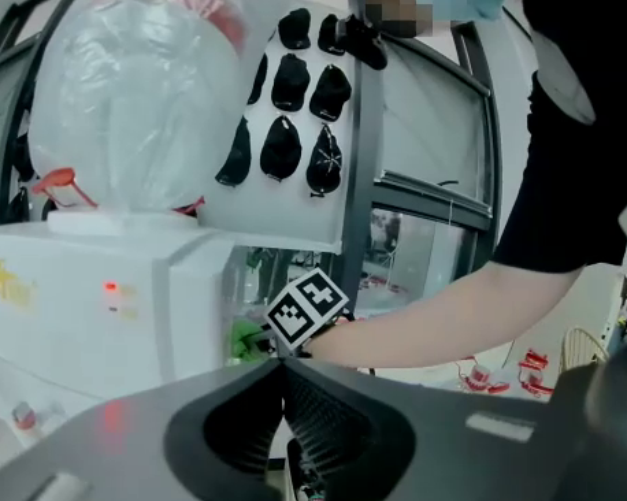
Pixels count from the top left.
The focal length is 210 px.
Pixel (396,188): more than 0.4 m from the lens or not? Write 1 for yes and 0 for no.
1

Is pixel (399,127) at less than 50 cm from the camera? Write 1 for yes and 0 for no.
0

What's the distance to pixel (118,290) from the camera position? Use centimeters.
Its depth is about 7.6 cm.

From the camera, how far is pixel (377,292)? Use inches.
Looks like 39.5 in.

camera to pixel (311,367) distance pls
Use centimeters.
I'd say 9.4 cm.

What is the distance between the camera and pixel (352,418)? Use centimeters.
About 6.0 cm.

